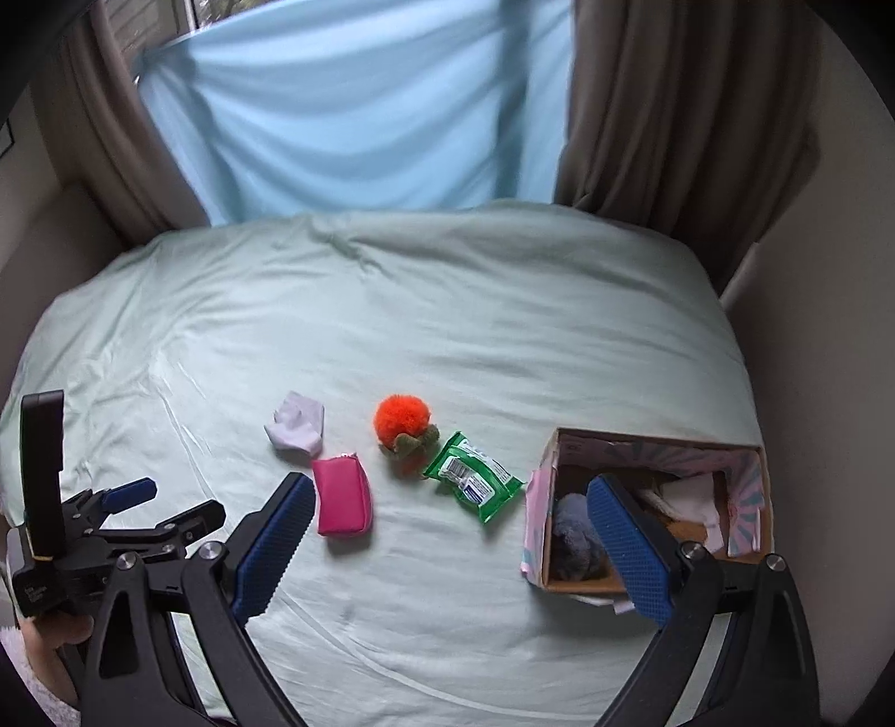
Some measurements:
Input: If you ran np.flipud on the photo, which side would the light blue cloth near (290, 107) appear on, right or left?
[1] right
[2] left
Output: 2
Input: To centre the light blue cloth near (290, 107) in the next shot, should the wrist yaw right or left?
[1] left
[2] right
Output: 1
